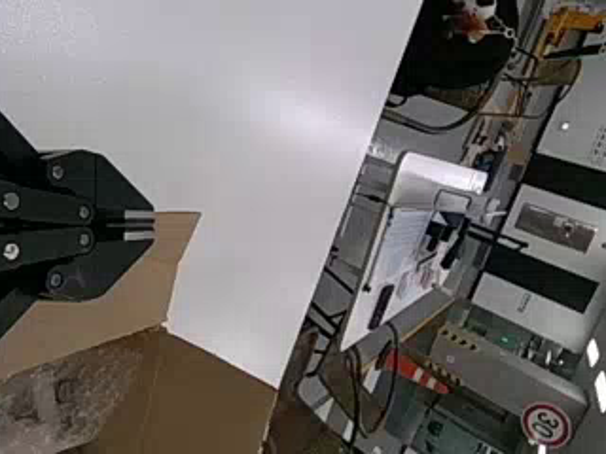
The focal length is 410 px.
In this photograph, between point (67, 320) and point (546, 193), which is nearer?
point (67, 320)

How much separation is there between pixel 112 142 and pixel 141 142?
0.066 ft

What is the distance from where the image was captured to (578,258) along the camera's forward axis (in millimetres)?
7505

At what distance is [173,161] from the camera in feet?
1.033

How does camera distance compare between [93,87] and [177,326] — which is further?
[177,326]

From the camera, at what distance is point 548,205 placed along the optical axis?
7503 millimetres

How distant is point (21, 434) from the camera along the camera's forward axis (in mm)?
241

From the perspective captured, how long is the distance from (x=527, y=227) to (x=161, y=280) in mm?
8514

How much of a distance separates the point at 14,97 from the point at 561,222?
8.753 metres

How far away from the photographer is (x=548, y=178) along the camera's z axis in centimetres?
741.7

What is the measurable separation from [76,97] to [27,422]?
0.635 feet

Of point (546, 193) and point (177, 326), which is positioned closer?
point (177, 326)

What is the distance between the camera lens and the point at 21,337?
0.637 ft

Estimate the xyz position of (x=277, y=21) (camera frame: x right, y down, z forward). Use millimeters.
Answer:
(-21, -172, 341)

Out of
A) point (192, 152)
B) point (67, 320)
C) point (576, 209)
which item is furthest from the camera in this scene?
point (576, 209)

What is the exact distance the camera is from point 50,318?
20.4 cm

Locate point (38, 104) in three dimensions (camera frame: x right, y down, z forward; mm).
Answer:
(-147, -68, 232)

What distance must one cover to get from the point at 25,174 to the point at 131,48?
0.160 meters

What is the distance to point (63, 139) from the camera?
0.812 feet

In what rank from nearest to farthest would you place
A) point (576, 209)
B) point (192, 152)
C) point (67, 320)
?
point (67, 320) → point (192, 152) → point (576, 209)

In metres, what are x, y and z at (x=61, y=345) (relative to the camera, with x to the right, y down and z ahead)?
(-0.121, 0.060, 0.210)

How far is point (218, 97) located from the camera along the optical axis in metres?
0.324

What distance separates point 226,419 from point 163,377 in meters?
0.052
